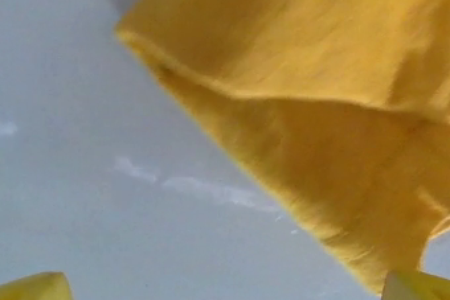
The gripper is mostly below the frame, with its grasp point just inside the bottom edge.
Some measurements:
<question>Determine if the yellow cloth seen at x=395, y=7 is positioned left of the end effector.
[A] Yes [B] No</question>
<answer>[B] No</answer>
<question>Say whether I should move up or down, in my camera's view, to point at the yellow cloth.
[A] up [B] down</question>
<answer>[A] up</answer>
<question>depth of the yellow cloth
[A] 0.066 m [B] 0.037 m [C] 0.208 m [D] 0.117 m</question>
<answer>[D] 0.117 m</answer>
